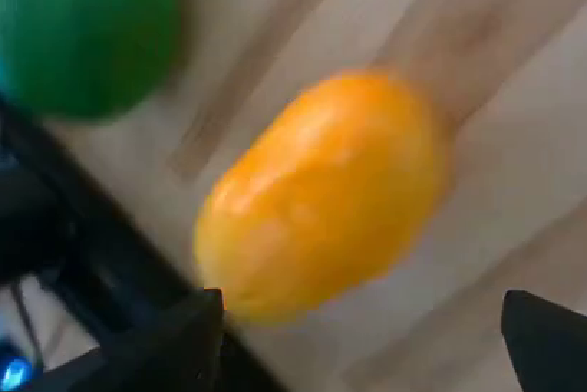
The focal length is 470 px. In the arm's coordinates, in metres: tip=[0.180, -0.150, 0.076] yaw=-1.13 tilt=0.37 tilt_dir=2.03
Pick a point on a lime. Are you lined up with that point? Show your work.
Lime: pixel (75, 30)
Spot straight below the gripper: (431, 197)
Offset right in the picture: about -0.147 m
Offset up in the picture: about 0.066 m
Picture right, in the arm's axes = (cos(yaw), sin(yaw)) = (cos(-1.13), sin(-1.13)) = (0.427, -0.904)
Picture up, in the arm's axes = (-sin(yaw), cos(yaw)) = (0.904, 0.427)
Move = offset right * picture right + offset up * picture up = -0.147 * (0.427, -0.904) + 0.066 * (0.904, 0.427) = (-0.003, 0.161) m
Target = tip + move = (0.180, -0.150) + (-0.003, 0.161) = (0.177, 0.011) m
Distance to move = sqrt((-0.003)^2 + 0.161^2) = 0.161 m
Lined up (within 0.02 m)? 0.161 >= 0.02, so no
